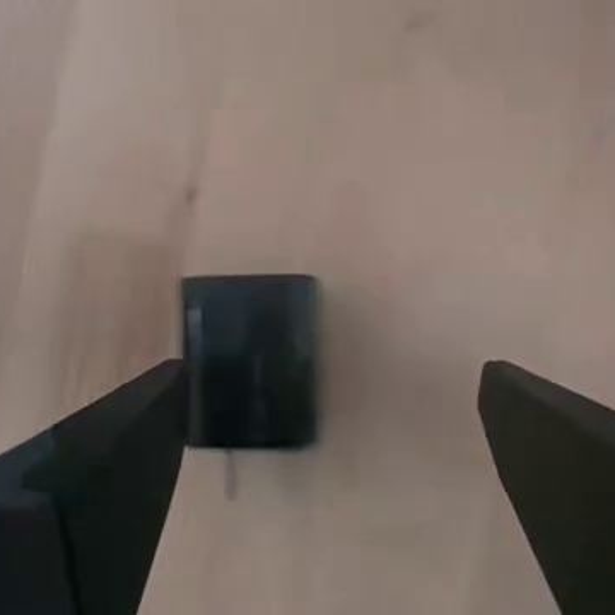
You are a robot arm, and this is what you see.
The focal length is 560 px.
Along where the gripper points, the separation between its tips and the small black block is 0.3 inches.
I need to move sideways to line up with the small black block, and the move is 0.6 inches left.
